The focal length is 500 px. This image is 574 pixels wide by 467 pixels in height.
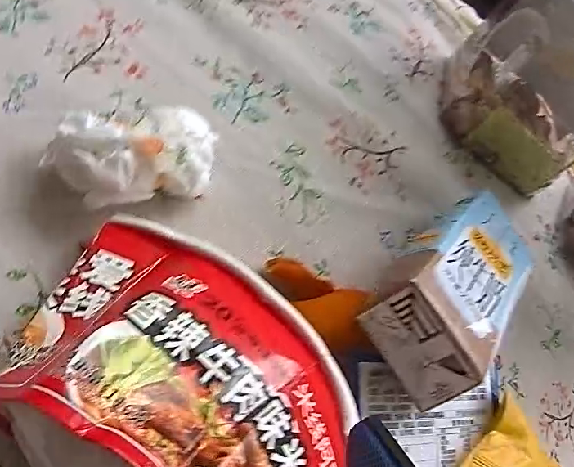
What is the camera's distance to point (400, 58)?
325 millimetres

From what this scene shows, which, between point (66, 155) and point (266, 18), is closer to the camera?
point (66, 155)

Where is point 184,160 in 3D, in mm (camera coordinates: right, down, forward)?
(-37, -27, 182)

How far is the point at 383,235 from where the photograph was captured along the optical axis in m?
0.254

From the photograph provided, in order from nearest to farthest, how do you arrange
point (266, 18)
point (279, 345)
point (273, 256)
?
point (279, 345) → point (273, 256) → point (266, 18)

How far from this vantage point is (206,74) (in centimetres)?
25.0

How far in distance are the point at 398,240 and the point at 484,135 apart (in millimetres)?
108

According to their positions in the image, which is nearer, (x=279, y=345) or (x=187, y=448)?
(x=187, y=448)

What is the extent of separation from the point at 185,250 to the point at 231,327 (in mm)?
37

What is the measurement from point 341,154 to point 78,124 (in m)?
0.138

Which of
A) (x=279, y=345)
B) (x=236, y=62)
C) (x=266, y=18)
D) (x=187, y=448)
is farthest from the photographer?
(x=266, y=18)

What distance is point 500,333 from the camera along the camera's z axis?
0.627ft

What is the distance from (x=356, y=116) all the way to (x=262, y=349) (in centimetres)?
16.9

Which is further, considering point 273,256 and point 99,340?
point 273,256

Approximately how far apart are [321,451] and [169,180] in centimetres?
11.3

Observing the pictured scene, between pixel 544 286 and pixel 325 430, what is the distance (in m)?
0.219

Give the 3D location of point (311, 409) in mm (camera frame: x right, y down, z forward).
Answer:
(9, 54, 152)

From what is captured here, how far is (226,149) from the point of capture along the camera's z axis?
9.08 inches

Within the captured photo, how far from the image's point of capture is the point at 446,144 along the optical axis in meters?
0.310

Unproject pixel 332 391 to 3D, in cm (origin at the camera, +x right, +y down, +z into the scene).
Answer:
(1.7, 5.1, 16.3)

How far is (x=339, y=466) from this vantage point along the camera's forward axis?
0.156 m

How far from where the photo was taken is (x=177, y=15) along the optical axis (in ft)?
0.858

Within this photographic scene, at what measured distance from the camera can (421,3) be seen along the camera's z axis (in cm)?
36.2
